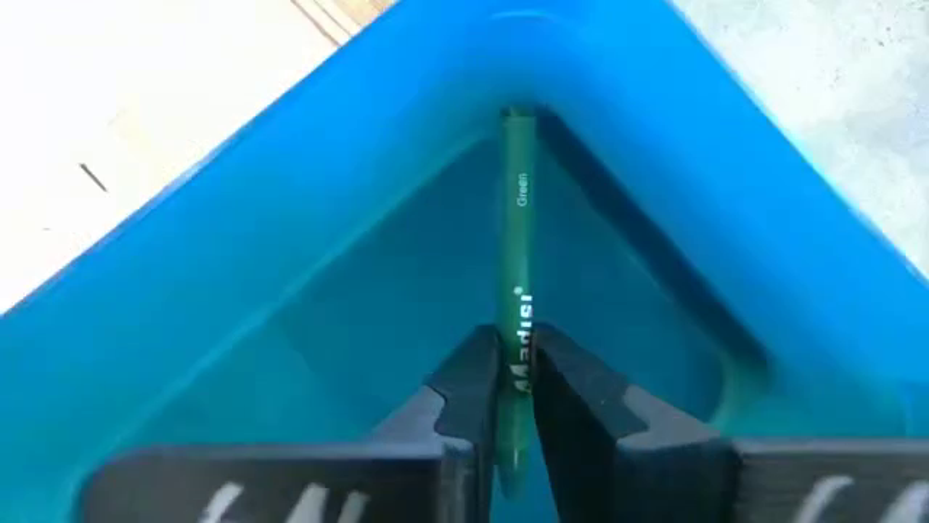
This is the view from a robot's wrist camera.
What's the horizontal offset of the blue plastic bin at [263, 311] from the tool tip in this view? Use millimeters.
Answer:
Left: 65 millimeters
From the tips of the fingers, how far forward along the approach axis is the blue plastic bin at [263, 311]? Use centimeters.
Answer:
Roughly 1.4 centimeters
